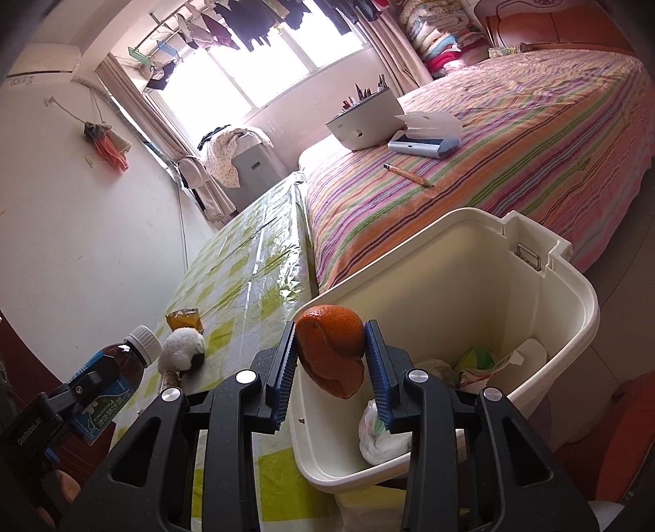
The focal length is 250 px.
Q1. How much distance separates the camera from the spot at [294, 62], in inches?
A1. Roughly 78.5 inches

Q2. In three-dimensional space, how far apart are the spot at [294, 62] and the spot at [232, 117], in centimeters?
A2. Roughly 89.7 centimeters

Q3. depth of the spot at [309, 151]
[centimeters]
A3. Roughly 130.9 centimeters

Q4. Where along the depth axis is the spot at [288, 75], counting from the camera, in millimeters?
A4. Roughly 2067 millimeters

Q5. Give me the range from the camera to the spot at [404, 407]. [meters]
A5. Roughly 0.066 meters

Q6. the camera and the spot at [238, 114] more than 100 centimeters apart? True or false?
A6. True

